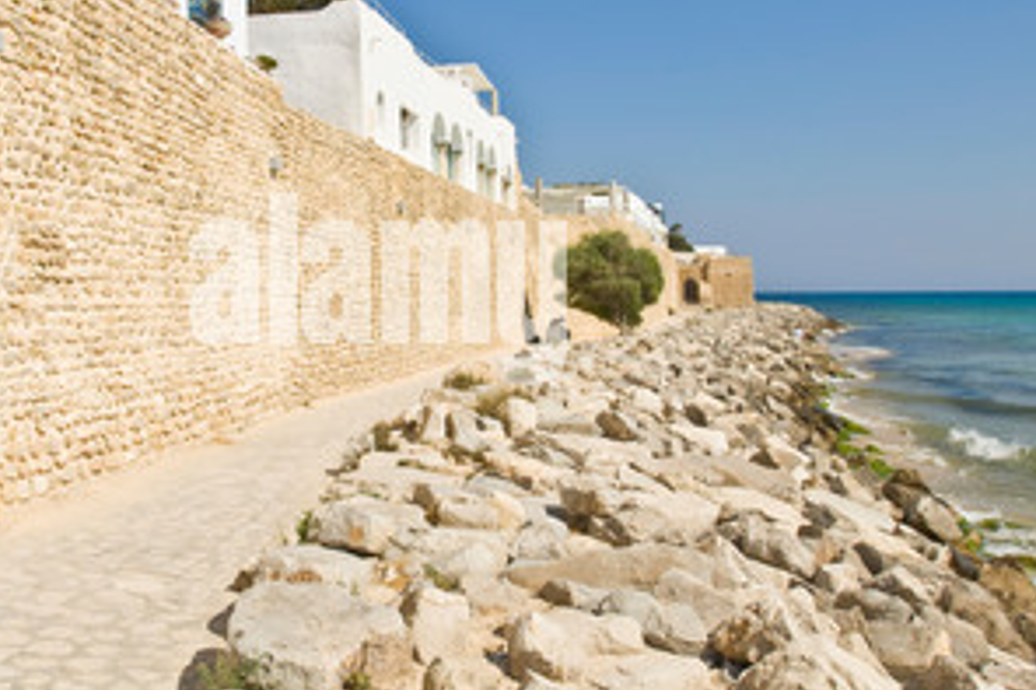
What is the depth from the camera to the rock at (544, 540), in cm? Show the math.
Opposite edges: (514, 540), (569, 540)
Physical span across the line of sight ≈ 32.1 cm
Span in the image = 569 - 514 = 55 px
Focal length ≈ 1020 px
Distance from the camera = focal length · physical span / span in the image = 1020 · 32.1 / 55 = 595.3 cm
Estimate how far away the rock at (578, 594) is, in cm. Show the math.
Opposite edges: (541, 589), (604, 601)
Physical span across the line of sight ≈ 33.3 cm
Span in the image = √((604 - 541)² + (601 - 589)²) = 64 px
Distance from the camera = focal length · physical span / span in the image = 1020 · 33.3 / 64 = 530.7 cm
